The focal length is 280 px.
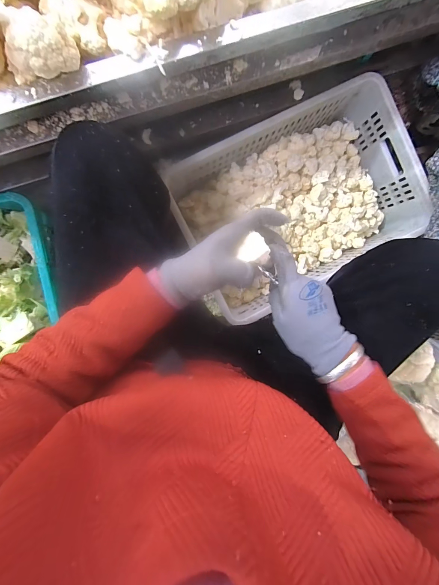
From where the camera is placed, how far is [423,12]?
1.344ft

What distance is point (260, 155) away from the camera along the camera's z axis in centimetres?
64.4

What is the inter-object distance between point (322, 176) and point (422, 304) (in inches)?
15.69

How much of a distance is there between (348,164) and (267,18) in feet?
1.384

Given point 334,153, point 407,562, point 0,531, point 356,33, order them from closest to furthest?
point 0,531, point 407,562, point 356,33, point 334,153

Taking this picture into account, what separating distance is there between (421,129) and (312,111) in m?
0.417

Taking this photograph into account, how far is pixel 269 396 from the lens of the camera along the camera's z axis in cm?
22.8

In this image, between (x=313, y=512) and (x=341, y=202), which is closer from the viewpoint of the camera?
(x=313, y=512)

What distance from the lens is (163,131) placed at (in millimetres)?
556

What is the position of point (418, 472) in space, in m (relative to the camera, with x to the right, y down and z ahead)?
(0.196, 0.176, 0.276)

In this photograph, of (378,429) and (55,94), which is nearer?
(378,429)

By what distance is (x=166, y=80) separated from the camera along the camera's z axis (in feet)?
1.331

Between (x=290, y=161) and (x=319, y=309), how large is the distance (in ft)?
1.455

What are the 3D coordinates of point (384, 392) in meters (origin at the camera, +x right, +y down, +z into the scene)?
(0.175, 0.103, 0.293)

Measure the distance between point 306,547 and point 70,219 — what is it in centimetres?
37.9

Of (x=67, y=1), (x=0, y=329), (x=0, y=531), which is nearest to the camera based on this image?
(x=0, y=531)

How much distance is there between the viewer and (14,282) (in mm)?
545

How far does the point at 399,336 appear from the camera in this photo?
1.170 ft

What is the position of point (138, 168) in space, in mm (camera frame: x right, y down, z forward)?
(-109, -171, 370)

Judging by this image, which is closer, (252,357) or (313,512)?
(313,512)

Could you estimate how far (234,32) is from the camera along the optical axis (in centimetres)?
34.8

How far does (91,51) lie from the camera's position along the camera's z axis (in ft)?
1.139
